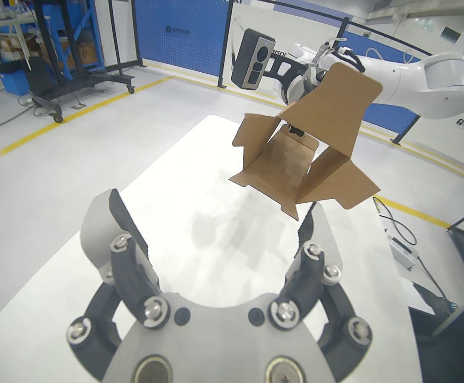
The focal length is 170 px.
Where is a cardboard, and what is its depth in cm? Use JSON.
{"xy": [276, 165], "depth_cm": 25.8}
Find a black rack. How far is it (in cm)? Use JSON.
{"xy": [45, 89], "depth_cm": 151.2}
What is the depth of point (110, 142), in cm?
141.6
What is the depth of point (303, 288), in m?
0.067
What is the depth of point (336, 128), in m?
0.140
